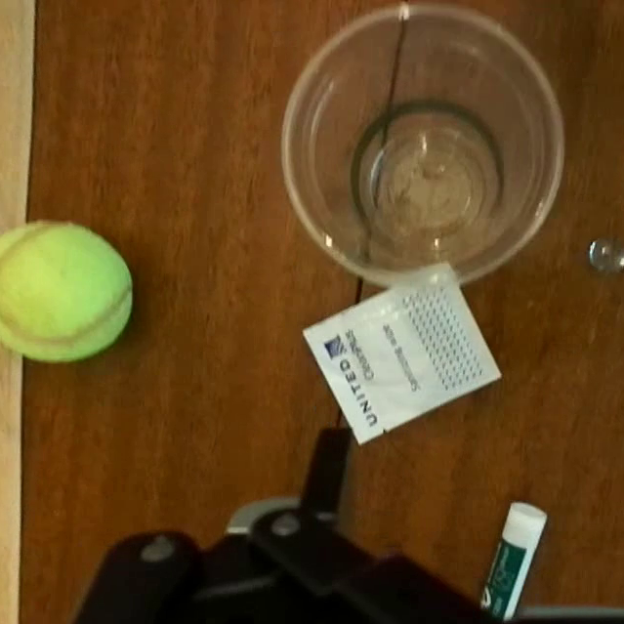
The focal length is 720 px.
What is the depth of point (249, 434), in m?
0.371
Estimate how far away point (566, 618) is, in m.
0.098
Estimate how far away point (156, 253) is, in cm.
36.2
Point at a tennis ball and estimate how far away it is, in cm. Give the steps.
Pixel: (54, 292)
Endpoints: (54, 222), (54, 362)
Size in the image = 362 - 222 = 140 px
Actual size: about 6.4 cm
Depth = focal length * actual size / size in the image = 720 * 6.4 / 140 = 32.9 cm
